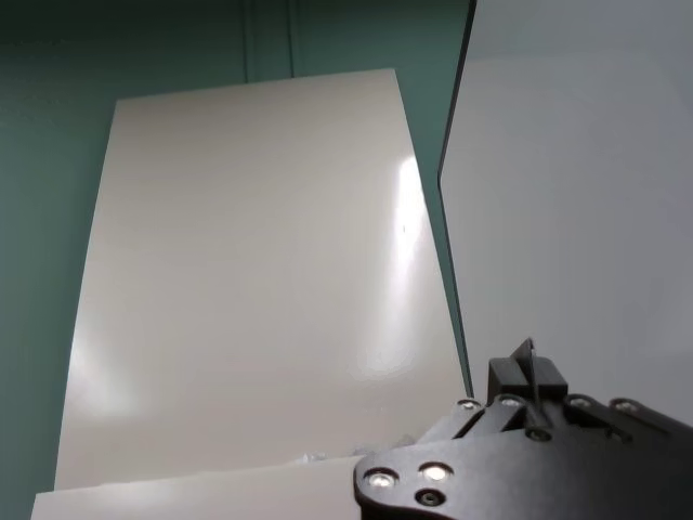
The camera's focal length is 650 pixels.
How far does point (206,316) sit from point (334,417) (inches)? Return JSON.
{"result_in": 14.7}
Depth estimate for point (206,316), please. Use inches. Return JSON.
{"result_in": 56.7}
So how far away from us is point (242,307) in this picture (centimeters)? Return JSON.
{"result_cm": 144.8}
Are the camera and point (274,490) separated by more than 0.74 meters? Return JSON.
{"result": true}
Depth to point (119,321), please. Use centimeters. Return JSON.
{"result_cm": 144.4}
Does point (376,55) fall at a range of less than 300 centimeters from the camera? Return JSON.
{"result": true}
